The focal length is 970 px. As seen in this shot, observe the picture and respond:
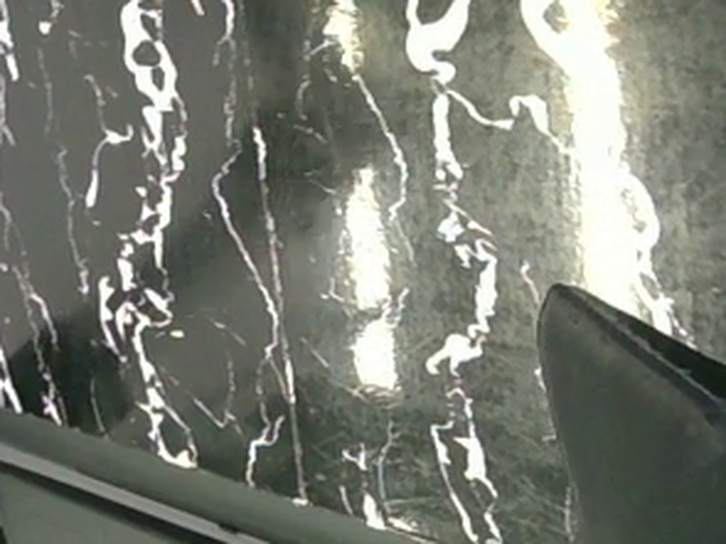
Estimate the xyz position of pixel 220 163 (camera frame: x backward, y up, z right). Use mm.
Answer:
(-359, 41, -54)

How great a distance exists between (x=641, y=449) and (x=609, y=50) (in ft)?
0.559

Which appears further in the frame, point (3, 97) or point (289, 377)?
point (3, 97)

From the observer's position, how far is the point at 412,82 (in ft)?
0.983

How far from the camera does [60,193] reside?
421mm

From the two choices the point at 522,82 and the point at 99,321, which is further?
the point at 99,321

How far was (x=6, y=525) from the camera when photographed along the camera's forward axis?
54.1 centimetres

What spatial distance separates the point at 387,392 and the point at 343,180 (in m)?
0.077

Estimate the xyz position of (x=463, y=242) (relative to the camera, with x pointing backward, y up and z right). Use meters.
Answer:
(-0.308, 0.010, 0.031)

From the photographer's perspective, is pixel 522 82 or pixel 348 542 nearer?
pixel 522 82

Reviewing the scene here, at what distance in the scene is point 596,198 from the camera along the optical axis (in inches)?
10.96

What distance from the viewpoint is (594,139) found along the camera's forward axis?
0.273 meters

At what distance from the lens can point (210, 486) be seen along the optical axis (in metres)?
0.425

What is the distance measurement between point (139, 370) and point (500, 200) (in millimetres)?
204

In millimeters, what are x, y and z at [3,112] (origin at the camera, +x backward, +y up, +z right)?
(-427, 74, -166)

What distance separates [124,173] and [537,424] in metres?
0.193

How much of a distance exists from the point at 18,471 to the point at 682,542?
0.474 metres

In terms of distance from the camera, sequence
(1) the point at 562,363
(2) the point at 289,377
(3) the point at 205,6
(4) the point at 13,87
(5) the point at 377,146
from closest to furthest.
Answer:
(1) the point at 562,363 < (5) the point at 377,146 < (3) the point at 205,6 < (2) the point at 289,377 < (4) the point at 13,87

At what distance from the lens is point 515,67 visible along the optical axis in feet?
0.914

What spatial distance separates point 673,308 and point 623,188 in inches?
1.42

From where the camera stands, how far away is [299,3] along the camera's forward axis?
12.38 inches

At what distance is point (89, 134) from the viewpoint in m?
0.397

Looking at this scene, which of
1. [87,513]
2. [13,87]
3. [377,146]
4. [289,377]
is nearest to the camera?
[377,146]
